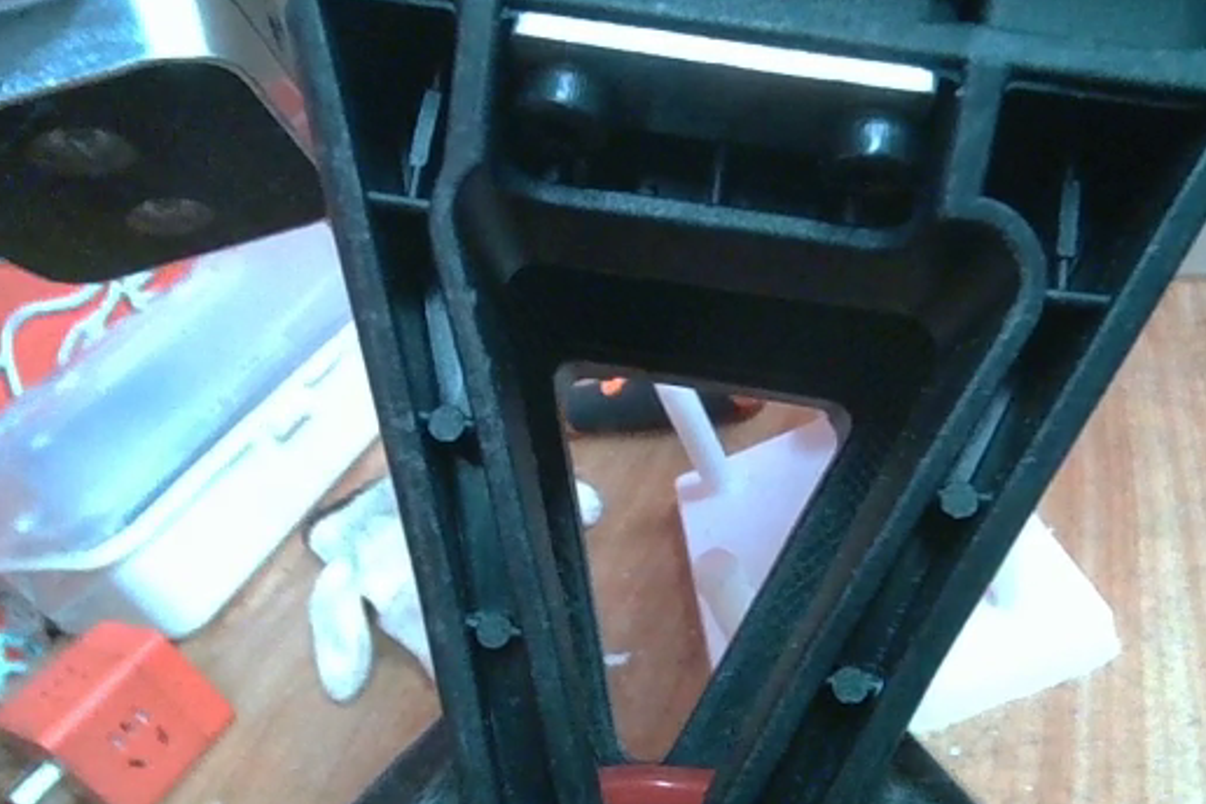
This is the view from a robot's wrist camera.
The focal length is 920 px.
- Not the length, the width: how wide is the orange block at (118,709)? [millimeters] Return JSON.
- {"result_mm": 78}
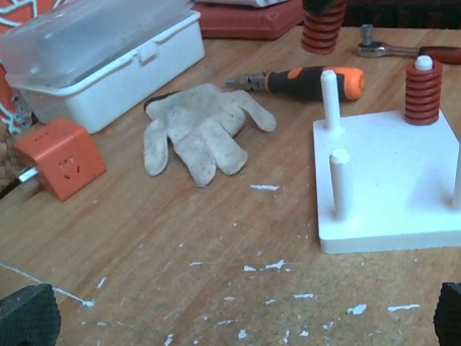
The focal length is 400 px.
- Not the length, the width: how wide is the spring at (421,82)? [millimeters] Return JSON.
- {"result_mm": 28}
